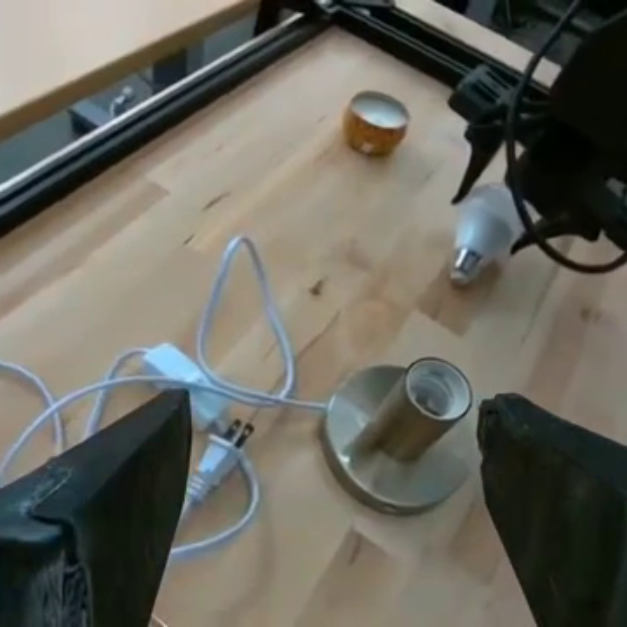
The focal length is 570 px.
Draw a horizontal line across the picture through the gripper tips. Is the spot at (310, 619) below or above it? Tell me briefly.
In the picture, the spot at (310, 619) is below the gripper tips.

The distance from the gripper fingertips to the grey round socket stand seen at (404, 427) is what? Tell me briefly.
approx 8.9 inches

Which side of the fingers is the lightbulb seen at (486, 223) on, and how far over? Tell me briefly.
Close to 6.1 inches to the right.

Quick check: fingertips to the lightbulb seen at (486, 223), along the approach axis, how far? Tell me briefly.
I'd say 14.6 inches.

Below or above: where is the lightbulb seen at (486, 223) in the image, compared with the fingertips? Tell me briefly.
In the image, the lightbulb seen at (486, 223) is above the fingertips.

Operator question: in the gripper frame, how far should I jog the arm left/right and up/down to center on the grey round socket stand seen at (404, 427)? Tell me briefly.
You'd move 2.2 inches to the right and 4.5 inches down.

